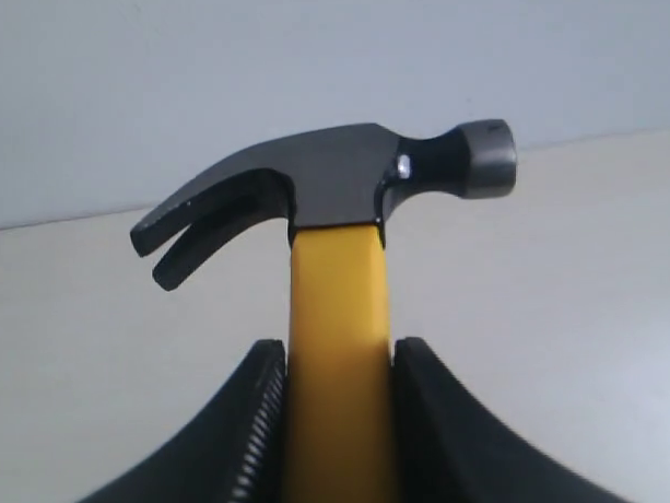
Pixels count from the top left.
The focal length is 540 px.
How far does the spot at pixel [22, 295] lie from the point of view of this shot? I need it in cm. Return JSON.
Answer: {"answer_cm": 34.3}
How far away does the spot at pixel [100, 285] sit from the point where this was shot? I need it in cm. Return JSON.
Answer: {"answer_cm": 35.0}
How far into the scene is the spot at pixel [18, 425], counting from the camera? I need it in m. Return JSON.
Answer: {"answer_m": 0.320}
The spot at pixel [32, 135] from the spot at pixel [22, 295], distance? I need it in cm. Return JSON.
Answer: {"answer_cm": 12.2}
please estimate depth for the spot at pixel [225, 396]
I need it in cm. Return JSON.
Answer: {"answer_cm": 9.2}
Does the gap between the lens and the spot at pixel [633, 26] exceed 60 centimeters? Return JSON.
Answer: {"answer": false}
